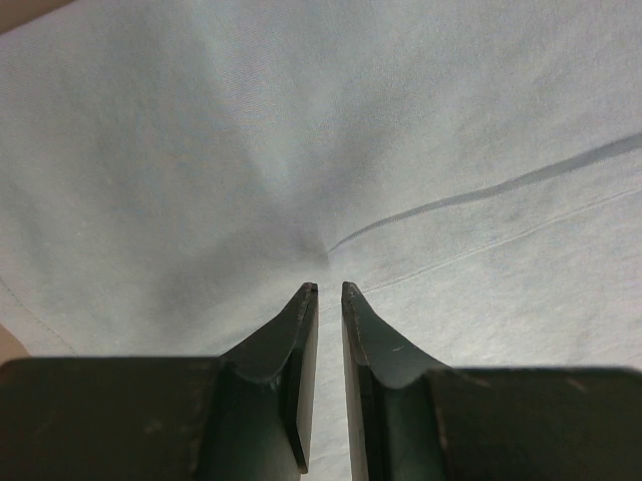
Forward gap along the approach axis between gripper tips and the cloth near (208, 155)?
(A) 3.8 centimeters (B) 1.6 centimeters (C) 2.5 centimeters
(A) 3.8 centimeters
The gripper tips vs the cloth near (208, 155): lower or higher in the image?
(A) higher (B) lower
(B) lower
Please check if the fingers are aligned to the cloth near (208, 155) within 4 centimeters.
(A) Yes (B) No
(B) No
